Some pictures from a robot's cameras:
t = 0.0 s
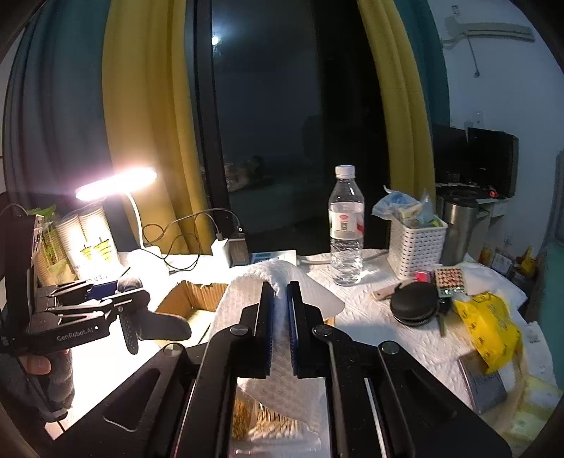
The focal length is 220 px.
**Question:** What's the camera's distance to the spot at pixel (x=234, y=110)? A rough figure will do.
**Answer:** 73 centimeters.

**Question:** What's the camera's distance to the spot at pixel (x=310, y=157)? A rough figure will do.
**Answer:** 85 centimeters.

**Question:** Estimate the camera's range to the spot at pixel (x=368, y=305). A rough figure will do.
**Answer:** 34 centimeters.

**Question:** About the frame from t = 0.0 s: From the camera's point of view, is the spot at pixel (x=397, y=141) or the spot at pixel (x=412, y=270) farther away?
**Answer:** The spot at pixel (x=397, y=141).

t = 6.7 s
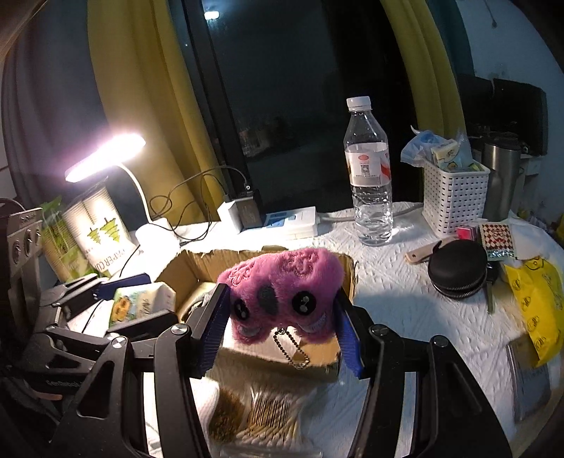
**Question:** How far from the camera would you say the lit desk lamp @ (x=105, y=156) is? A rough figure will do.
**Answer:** 25 centimeters.

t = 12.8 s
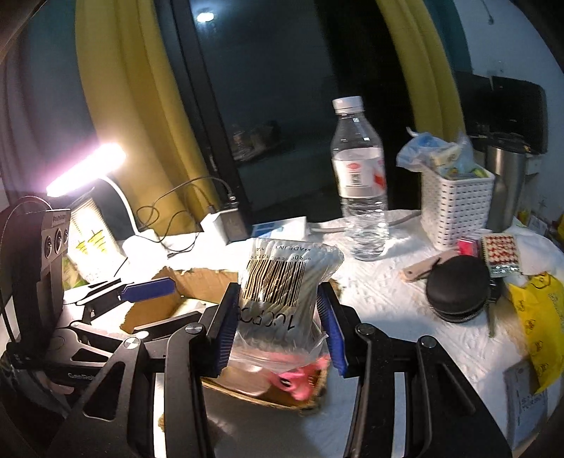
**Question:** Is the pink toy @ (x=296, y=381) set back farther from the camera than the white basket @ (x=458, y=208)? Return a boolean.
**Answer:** False

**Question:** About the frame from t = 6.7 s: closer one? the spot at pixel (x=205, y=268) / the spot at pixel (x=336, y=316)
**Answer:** The spot at pixel (x=336, y=316).

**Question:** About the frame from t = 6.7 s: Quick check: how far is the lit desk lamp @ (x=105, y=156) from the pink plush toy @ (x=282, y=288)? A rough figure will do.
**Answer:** 34 centimeters.

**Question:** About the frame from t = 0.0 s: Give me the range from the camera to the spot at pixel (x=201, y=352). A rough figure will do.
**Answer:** 7 centimeters.

